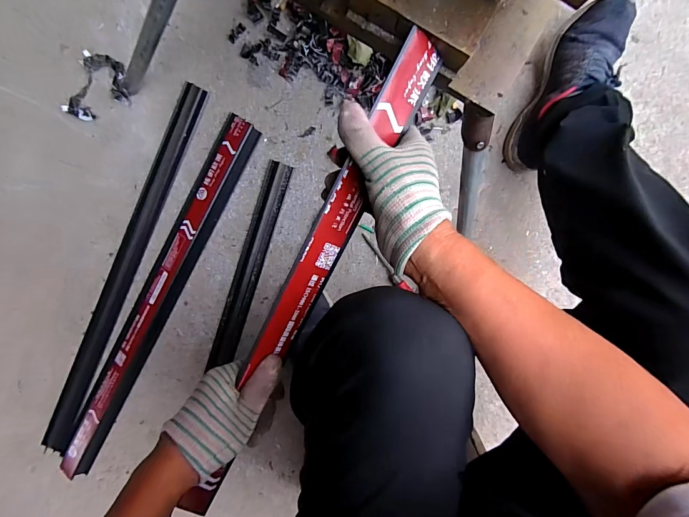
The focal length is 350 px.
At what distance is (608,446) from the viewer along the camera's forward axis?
0.224 m

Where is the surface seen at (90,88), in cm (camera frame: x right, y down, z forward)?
(-45.6, -30.5, 63.4)

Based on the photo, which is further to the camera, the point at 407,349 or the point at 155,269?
the point at 155,269

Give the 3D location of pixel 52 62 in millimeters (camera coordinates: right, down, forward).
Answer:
(-511, -343, 618)

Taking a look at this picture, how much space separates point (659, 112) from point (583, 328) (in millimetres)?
658

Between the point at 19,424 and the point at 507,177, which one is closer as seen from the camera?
the point at 507,177

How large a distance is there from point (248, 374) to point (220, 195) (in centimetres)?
40.3

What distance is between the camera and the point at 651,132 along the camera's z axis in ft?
2.171

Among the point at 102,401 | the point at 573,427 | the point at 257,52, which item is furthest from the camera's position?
the point at 102,401

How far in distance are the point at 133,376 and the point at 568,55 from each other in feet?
3.199

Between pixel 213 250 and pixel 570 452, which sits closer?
pixel 570 452

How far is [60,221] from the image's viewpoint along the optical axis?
2.192 feet

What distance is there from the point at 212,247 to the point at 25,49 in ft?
1.514

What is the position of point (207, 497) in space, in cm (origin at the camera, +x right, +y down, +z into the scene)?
(-15.8, 27.5, 39.9)

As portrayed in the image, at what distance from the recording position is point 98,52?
2.053 ft

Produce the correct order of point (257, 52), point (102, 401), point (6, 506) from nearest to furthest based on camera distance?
point (257, 52) < point (102, 401) < point (6, 506)

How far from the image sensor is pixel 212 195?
2.118 ft

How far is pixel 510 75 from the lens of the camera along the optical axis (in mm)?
346

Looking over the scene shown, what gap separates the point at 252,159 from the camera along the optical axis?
662 millimetres

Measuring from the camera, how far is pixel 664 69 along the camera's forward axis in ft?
2.122

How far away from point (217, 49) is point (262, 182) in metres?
0.245

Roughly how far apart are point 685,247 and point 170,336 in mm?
790

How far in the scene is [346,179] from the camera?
31.2 cm
